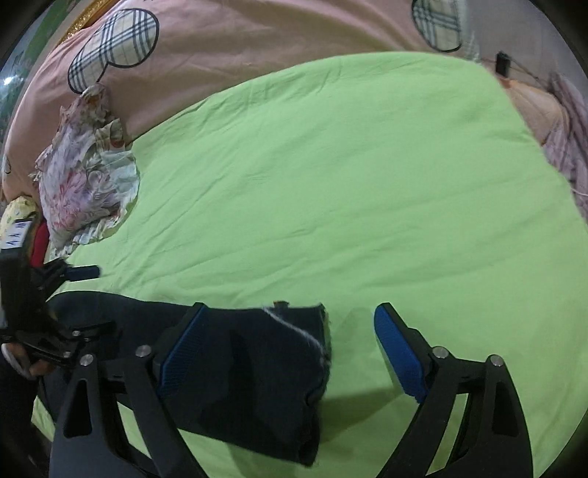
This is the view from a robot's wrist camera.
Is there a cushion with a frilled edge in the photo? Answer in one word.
Yes
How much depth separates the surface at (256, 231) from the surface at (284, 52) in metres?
0.065 metres
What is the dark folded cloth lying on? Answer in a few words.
On a green sheet
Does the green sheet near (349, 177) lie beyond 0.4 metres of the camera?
no
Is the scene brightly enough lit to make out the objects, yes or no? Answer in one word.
Yes
